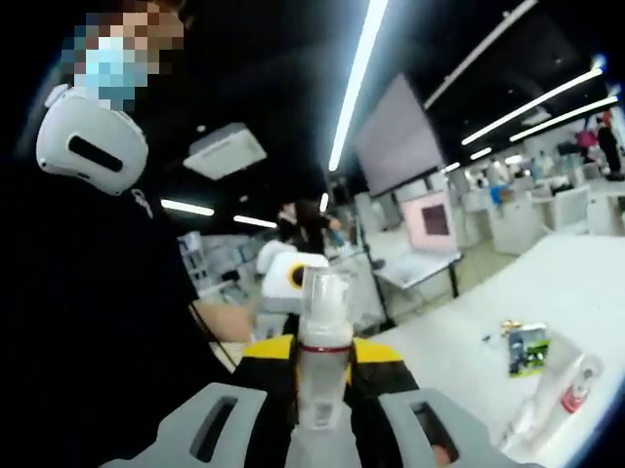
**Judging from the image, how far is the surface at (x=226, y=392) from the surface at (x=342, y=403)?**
0.08 metres

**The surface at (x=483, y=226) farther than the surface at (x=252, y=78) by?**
1.24 metres

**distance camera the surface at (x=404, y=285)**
0.62 metres

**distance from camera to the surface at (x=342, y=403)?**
0.10 metres

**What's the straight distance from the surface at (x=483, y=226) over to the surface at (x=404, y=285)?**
3.30 metres

